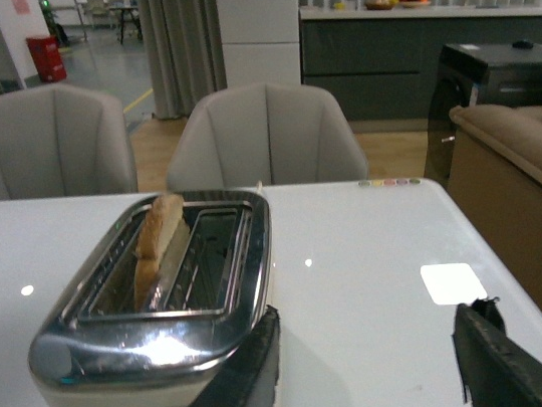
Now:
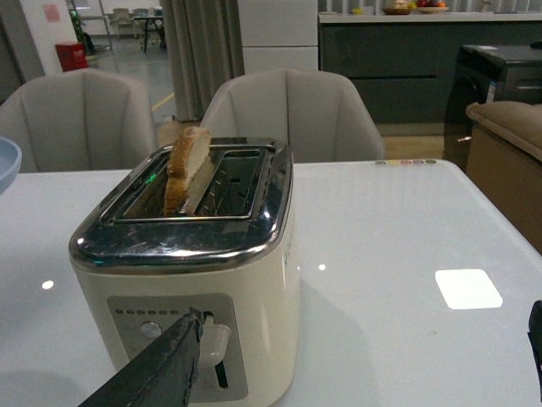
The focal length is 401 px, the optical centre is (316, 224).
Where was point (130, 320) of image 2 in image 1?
out of view
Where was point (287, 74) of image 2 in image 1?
[267, 90]
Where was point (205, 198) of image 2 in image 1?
[178, 276]
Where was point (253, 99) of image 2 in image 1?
[233, 115]
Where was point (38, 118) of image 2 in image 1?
[7, 137]
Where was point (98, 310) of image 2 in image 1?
out of view
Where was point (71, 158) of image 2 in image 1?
[44, 178]
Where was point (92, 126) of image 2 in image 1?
[65, 144]
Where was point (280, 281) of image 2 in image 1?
hidden
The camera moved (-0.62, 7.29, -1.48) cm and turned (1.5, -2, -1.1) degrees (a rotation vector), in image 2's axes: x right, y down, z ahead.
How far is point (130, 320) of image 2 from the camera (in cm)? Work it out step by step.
In image 1: out of view, so can't triangulate
Depth by eye ≈ 27.2 cm
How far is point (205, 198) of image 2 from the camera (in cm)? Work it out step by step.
In image 1: (178, 276)
Lens distortion: small
Corrected for the turn = (178, 276) rotated by (-1.5, 2, 1.1) degrees = (192, 284)
Parallax in y = 284 − 198 = 86 px
Pixels from centre = 284 − 224 = 60 px
Depth = (focal length × move down − pixels from centre × move ahead) / parallax = (401 × 7.29 − 60 × (-1.48)) / 86 = (2923.29 − (-88.8)) / 86 = 3012.09 / 86 = 35.0 cm
